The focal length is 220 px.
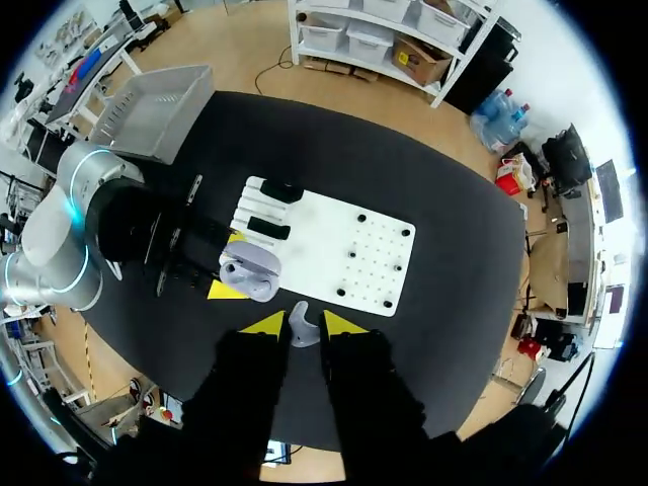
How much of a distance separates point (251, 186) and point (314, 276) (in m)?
0.18

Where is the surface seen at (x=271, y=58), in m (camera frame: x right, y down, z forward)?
(-0.329, -1.480, 1.299)

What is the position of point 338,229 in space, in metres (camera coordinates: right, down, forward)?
(0.042, -0.011, 0.334)

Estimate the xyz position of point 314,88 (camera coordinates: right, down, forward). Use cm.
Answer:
(2.0, -103.6, 124.5)

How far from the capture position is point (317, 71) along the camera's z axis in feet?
4.19

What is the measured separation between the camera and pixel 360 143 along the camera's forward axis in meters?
0.36

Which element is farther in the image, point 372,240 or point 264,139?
point 264,139

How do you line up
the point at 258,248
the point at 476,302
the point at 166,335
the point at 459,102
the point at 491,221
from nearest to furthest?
1. the point at 258,248
2. the point at 166,335
3. the point at 476,302
4. the point at 491,221
5. the point at 459,102

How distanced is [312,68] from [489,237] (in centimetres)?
164.6

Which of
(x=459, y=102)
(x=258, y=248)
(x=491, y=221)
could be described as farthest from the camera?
(x=459, y=102)

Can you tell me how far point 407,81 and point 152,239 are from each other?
1700 mm

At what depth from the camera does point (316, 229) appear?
0.33 m

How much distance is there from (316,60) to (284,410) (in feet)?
6.34

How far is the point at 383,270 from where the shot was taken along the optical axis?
0.33 meters

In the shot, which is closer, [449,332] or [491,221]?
[449,332]

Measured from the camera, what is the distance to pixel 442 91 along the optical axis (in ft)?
3.50

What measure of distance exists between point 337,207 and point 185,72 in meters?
0.48

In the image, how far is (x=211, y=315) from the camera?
12.38 inches

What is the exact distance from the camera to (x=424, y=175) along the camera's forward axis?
0.36m

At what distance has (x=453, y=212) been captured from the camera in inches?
13.75

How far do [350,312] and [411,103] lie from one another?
5.252ft

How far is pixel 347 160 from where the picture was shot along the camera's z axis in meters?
0.36

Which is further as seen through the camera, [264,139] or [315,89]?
[315,89]
